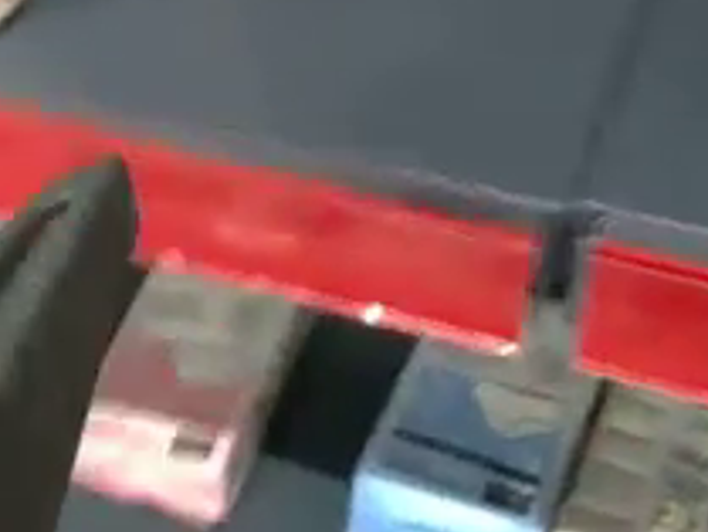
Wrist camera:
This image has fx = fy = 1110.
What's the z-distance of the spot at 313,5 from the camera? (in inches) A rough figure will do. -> 14 inches
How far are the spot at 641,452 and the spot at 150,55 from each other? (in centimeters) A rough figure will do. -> 41 centimeters
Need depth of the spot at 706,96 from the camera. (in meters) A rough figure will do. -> 0.32 meters
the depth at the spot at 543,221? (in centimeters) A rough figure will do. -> 29 centimeters
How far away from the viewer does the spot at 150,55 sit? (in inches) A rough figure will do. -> 14 inches
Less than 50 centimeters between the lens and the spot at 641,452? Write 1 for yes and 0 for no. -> 0
